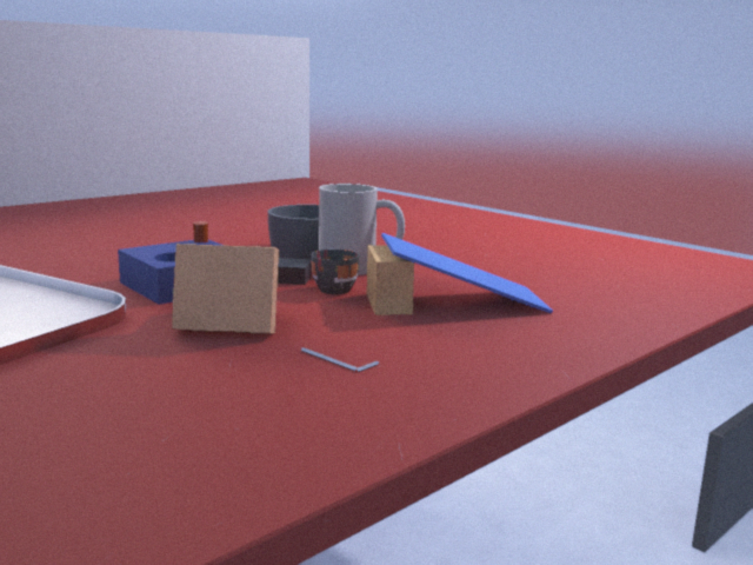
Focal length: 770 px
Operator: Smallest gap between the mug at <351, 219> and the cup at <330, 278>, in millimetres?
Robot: roughly 41 mm
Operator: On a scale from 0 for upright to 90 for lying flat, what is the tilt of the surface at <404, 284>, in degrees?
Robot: roughly 0°
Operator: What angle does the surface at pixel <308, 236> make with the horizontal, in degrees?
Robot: roughly 86°
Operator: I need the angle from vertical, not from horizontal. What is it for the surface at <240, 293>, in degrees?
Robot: roughly 19°
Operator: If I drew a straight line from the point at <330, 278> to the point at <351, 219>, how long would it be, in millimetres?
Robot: roughly 109 mm
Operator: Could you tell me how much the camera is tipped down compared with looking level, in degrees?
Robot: roughly 16°
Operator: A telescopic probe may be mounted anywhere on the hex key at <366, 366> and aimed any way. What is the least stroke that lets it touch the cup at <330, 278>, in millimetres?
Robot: roughly 175 mm
